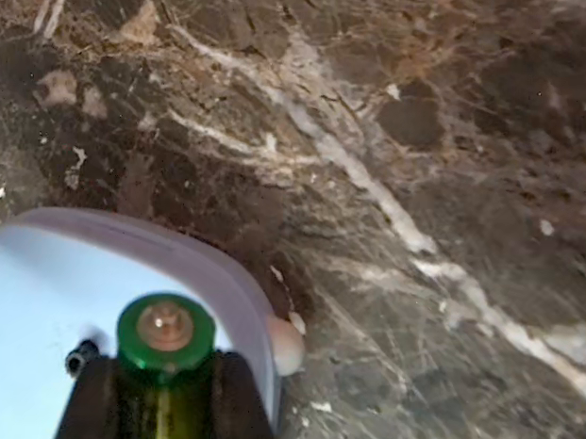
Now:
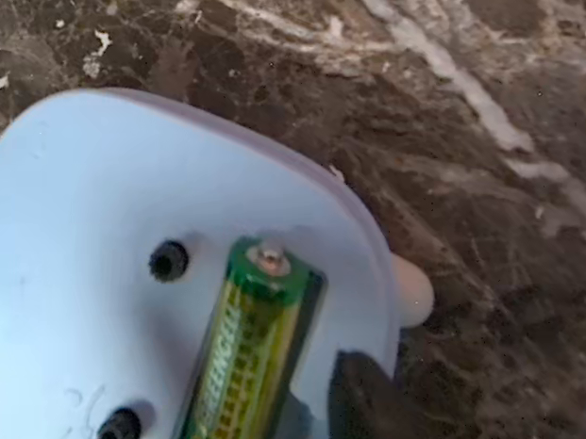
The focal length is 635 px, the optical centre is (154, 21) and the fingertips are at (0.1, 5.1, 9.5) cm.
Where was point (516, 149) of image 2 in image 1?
[422, 251]
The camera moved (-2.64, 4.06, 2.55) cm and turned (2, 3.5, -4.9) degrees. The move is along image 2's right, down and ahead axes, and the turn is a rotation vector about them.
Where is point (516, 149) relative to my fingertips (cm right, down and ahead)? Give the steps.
In image 1: (422, 251)
Lens distortion: small
Corrected for the turn = (422, 251) rotated by (-2, -3.5, 4.9) degrees = (360, 291)
Shift in x = 360 - 516 = -156 px
Pixels from centre = 360 - 154 = 206 px
Depth = (focal length × move right - pixels from centre × move ahead) / shift = (635 × (-2.64) - 206 × 2.55) / (-156) = (-1676.4 - 525.3) / (-156) = -2201.7 / (-156) = 14.1 cm
Right of the camera = (x - centre x) × depth / focal length = (516 - 154) × 14.1 / 635 = 8.0 cm
Down from the camera = (y - centre y) × depth / focal length = (149 - 21) × 14.1 / 635 = 2.8 cm
Offset = (right, down, depth) - fingertips = (8.0, 2.8, 14.1) - (0.1, 5.1, 9.5) = (7.9, -2.3, 4.6) cm
If I closed now, would that point be between the fingertips? no
